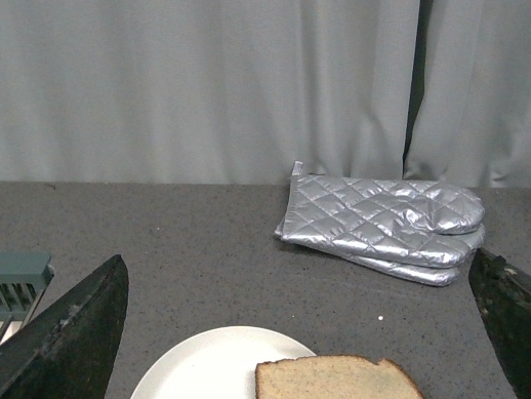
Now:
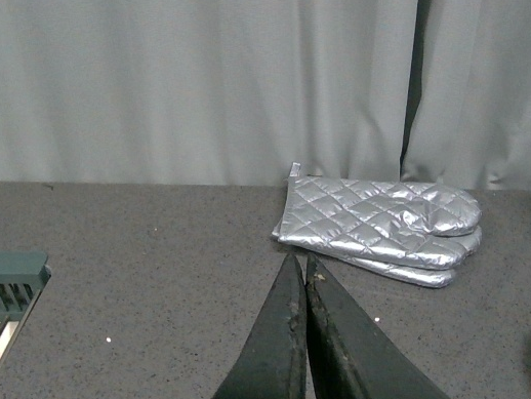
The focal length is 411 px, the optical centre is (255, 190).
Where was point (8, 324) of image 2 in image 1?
[11, 324]
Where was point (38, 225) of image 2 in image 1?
[40, 224]
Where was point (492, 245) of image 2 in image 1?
[495, 243]
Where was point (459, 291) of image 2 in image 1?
[463, 290]
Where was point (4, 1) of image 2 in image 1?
[6, 1]
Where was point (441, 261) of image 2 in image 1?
[444, 259]
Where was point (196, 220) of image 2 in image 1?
[198, 219]
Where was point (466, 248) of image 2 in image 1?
[470, 246]
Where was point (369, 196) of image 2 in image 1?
[372, 194]
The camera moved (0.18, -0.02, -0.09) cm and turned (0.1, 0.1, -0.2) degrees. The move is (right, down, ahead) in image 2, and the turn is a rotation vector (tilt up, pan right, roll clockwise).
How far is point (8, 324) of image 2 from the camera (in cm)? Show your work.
Match in image 1: (11, 324)
Lens distortion: small
Corrected for the turn = (11, 324) rotated by (-0.1, -0.1, 0.2) degrees = (9, 324)
Shift in x = 9 - 8 = 1 px, too small to triangulate
Depth by eye ~ 42.9 cm
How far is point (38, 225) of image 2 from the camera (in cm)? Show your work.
Match in image 1: (40, 224)
Lens distortion: small
Corrected for the turn = (40, 224) rotated by (-0.1, -0.1, 0.2) degrees = (39, 224)
Shift in x = 39 - 38 = 1 px, too small to triangulate
Depth by eye ~ 55.4 cm
